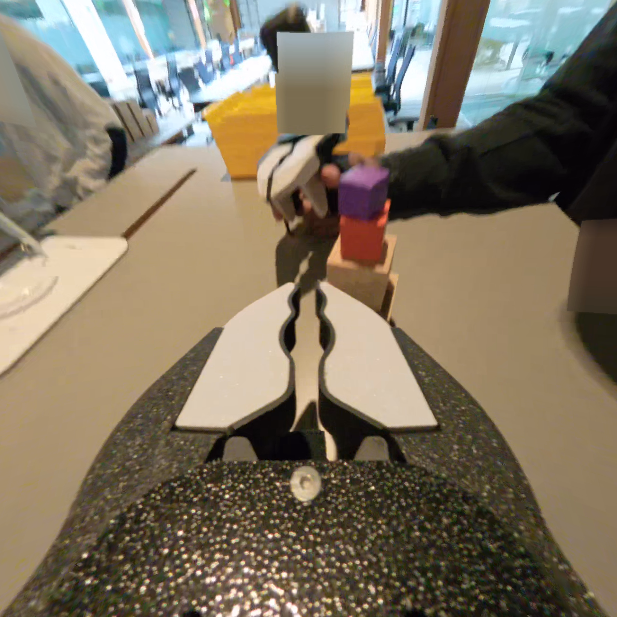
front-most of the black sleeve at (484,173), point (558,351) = point (558,351)
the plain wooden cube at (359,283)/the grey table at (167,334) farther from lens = grey table
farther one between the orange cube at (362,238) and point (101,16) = point (101,16)
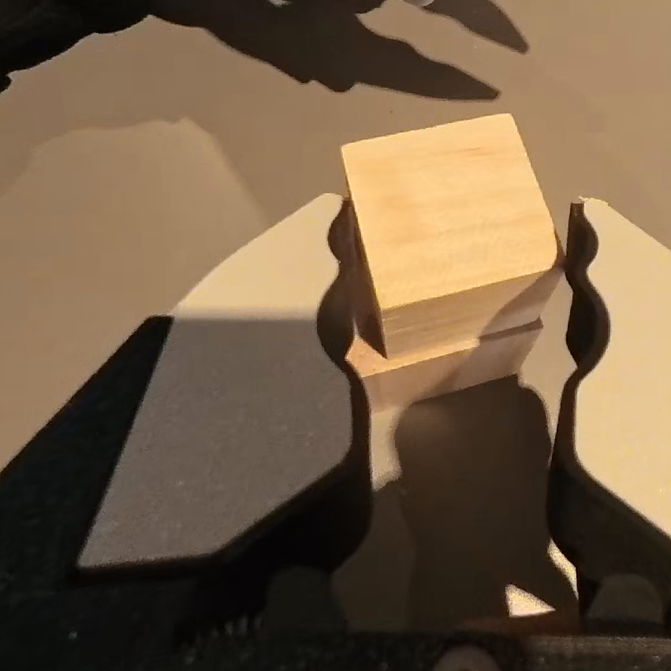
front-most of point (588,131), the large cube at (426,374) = large cube at (426,374)
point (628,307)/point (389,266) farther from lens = point (389,266)
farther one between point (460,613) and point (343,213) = point (460,613)
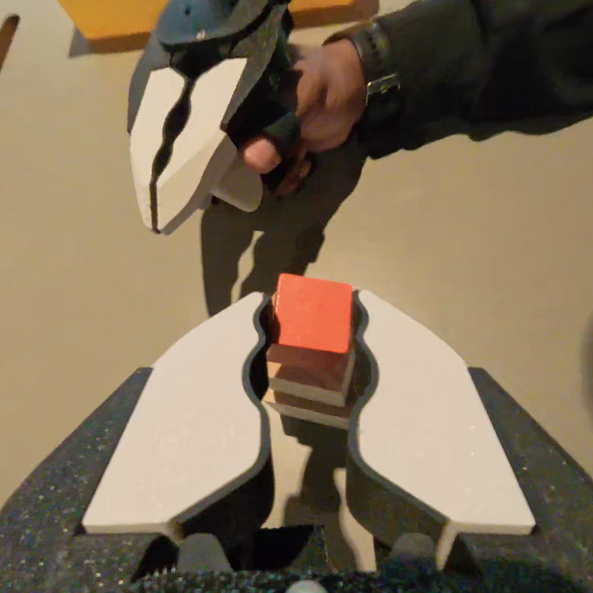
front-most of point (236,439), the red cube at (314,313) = point (236,439)
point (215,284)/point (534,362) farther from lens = point (215,284)
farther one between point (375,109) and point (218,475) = point (375,109)
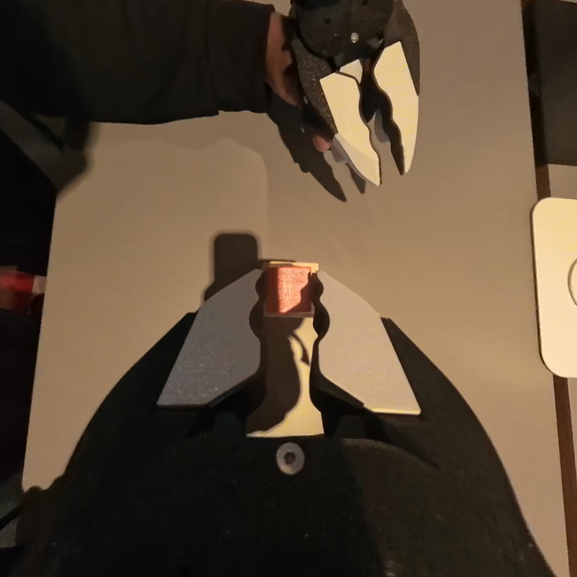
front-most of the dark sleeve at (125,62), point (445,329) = dark sleeve at (125,62)
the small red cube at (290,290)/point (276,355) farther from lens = point (276,355)
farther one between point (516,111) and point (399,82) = point (516,111)
